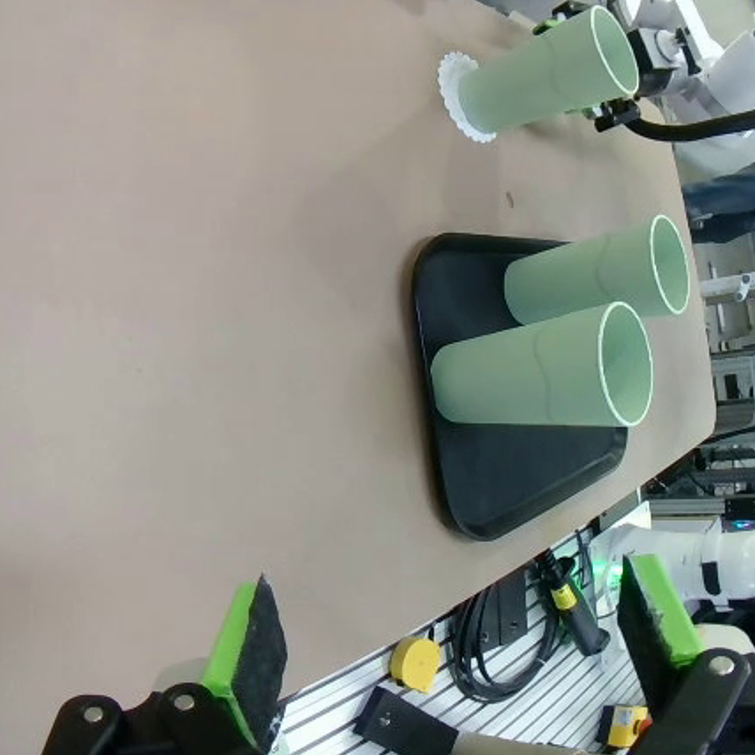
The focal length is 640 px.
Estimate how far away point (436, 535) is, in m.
0.497
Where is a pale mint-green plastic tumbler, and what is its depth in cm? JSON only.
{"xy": [575, 367], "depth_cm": 40.9}
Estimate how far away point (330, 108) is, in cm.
46.0
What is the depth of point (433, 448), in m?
0.505
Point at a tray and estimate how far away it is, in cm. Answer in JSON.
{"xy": [501, 473], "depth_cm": 56.9}
